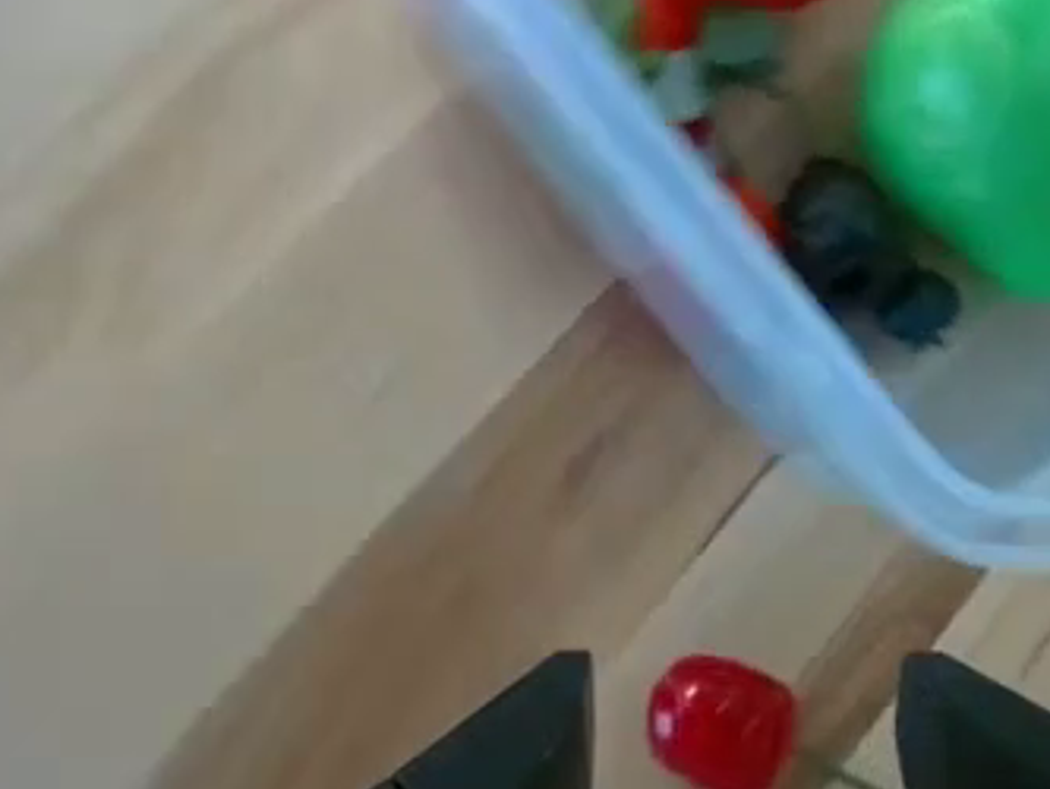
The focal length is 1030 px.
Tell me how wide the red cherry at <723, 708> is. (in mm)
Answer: 24 mm
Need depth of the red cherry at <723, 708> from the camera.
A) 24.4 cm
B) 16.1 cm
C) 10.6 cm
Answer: B
